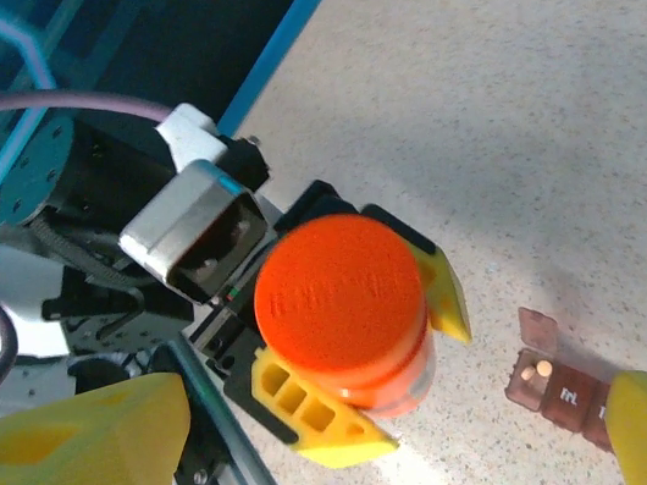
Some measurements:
Prompt: Numbering them 1 and 2 from the left in this photo, which gets number 1, the cap seen at 342,307 or the small pale pill seen at 545,368?
Response: the cap

Prompt: If a robot sorting these two by position mixed up its rule and ordered them left-to-right instead of right-to-left, which comes first, the cap seen at 342,307 or the small pale pill seen at 545,368?
Response: the cap

Prompt: If the camera's far clipping plane were pulled steadily inward, which of the cap seen at 342,307 or the small pale pill seen at 545,368 would get clipped first?
Response: the small pale pill

